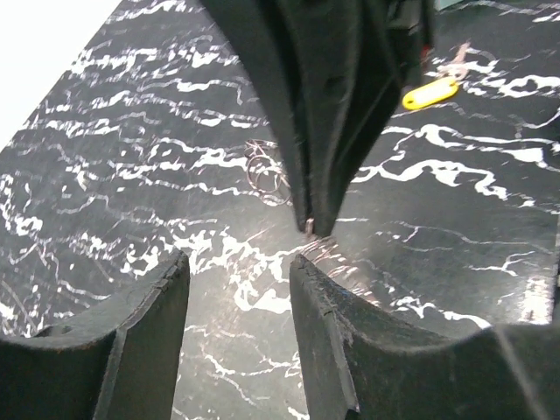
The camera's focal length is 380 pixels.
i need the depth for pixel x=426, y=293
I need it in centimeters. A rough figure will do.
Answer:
Close to 28cm.
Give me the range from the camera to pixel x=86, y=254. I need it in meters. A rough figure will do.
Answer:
That's 0.39m.
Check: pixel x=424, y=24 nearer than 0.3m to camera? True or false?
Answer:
True.
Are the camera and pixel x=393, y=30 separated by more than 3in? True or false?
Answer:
True.
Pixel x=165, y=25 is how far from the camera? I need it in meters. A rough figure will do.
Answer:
0.60m, roughly.
